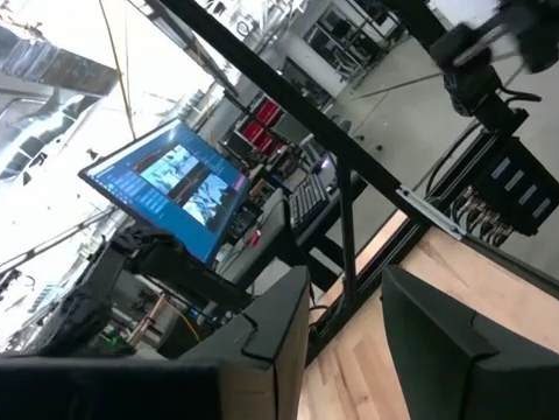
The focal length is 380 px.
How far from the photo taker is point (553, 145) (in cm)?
180.9

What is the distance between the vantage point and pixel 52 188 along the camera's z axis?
4.47m

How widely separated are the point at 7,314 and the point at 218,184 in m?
3.96

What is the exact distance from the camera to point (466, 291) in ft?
1.75

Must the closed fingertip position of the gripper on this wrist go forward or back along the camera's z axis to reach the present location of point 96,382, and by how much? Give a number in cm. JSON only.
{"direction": "back", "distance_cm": 7.2}

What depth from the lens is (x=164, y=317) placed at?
17.855 ft

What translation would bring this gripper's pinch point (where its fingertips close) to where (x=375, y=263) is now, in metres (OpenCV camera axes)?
(0.185, 0.092, 0.677)

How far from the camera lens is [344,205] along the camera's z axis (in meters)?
0.72

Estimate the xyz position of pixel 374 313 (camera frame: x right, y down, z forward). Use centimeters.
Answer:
(18.3, 19.7, 70.6)

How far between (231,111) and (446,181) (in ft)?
14.34

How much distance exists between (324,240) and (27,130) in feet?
12.48

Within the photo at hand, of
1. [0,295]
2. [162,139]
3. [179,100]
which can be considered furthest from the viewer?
[179,100]

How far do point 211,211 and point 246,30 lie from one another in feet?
14.08

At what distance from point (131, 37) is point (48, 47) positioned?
1.15 meters

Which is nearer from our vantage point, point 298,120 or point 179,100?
point 298,120

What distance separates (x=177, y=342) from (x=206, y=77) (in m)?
3.38

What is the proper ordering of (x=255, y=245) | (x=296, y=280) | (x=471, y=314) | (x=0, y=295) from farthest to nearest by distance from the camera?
1. (x=0, y=295)
2. (x=255, y=245)
3. (x=296, y=280)
4. (x=471, y=314)

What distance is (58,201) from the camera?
181.20 inches

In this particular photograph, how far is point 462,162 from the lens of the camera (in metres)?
0.75

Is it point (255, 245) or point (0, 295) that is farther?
point (0, 295)

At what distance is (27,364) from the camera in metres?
0.04

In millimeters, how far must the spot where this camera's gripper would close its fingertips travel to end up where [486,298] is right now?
476

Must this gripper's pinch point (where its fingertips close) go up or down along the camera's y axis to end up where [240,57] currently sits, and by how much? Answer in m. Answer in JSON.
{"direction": "up", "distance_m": 0.280}

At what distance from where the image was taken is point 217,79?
4.88 meters

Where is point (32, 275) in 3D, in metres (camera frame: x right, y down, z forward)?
(-2.721, 0.729, 4.377)

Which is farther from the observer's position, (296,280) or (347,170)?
(347,170)

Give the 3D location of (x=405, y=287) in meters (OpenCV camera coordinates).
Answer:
(0.030, 0.018, 0.086)
